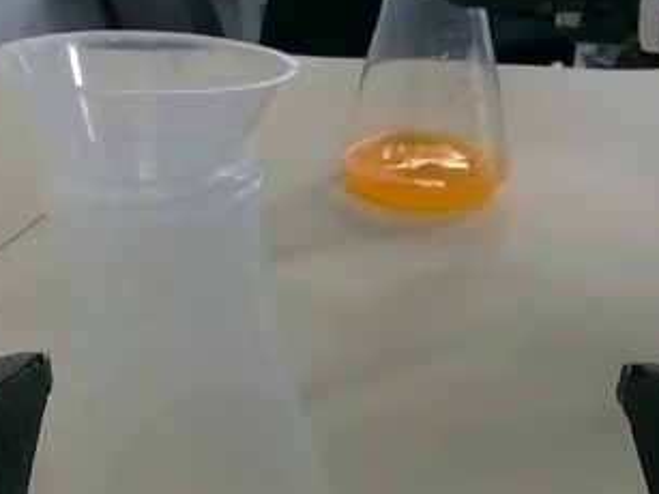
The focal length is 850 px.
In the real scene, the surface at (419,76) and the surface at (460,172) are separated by 58 mm, point to point.
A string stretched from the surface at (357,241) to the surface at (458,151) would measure 72 mm.
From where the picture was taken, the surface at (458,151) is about 459 mm away.
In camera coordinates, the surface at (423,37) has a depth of 424 mm.
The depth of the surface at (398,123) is 454 mm.
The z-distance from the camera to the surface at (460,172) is 463 mm.
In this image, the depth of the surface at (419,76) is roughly 437 mm.
